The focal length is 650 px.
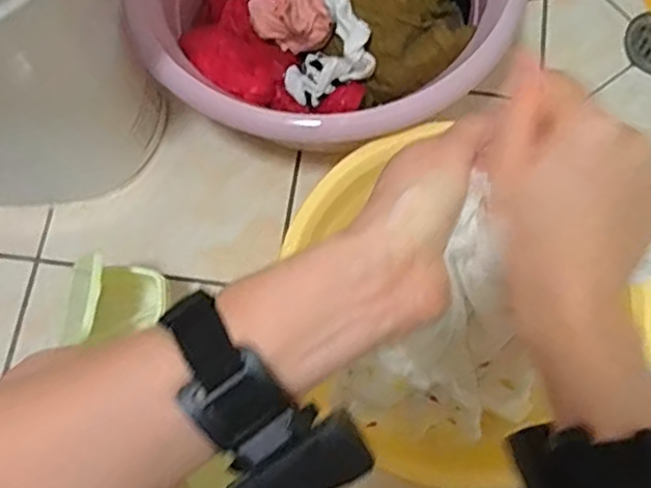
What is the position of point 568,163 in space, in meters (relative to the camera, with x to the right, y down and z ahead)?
(0.098, -0.032, 0.261)

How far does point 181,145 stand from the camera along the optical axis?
2.880 ft

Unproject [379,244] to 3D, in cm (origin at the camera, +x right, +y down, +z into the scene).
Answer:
(2.2, 0.0, 26.4)

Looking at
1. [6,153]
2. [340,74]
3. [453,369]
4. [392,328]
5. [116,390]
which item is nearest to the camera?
[116,390]

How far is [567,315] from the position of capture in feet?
0.87

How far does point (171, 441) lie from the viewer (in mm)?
253

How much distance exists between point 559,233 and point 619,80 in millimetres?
736

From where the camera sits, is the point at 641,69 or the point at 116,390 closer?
the point at 116,390

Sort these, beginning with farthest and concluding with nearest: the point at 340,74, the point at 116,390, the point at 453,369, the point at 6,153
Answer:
the point at 6,153
the point at 340,74
the point at 453,369
the point at 116,390

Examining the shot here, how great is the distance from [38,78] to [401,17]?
1.462 ft

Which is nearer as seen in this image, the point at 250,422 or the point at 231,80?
the point at 250,422

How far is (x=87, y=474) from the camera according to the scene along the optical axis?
0.24 metres

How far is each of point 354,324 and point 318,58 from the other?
55.3cm

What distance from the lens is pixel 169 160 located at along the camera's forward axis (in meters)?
0.87

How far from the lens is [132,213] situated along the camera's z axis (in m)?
0.88

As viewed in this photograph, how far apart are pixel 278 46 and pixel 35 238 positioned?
15.62 inches

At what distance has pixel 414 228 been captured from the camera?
0.885 feet

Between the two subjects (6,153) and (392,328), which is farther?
(6,153)

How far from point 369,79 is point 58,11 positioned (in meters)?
0.37

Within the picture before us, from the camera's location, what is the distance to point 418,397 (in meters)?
0.49

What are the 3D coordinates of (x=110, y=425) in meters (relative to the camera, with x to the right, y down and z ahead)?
(-0.080, 0.068, 0.242)

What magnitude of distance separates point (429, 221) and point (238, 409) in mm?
110

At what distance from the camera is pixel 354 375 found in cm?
49.3
